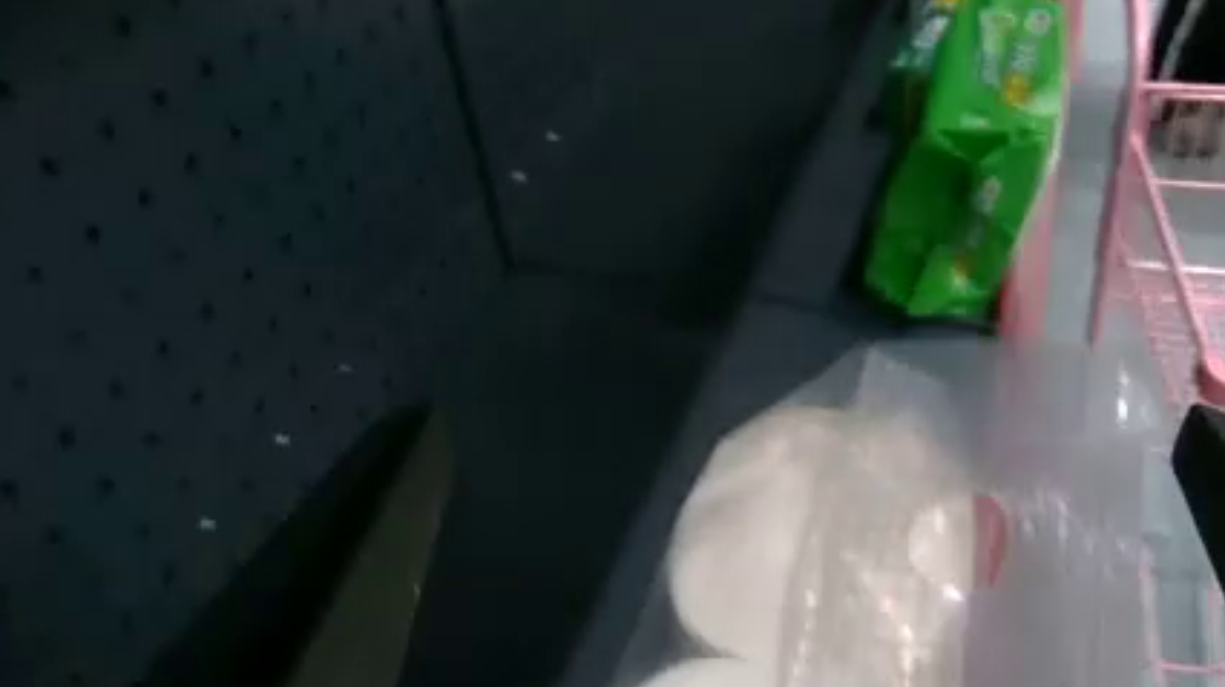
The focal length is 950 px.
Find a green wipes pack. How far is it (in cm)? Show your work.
Pixel: (967, 176)
Edge pixels: (918, 132), (1042, 178)
Size in the image = √((1042 - 918)² + (178 - 132)²) = 132 px
Physical size ≈ 6.3 cm
Distance = focal length × physical size / size in the image = 950 × 6.3 / 132 = 45.3 cm
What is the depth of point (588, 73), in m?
0.578
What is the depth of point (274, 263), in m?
0.363
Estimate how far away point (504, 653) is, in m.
0.366
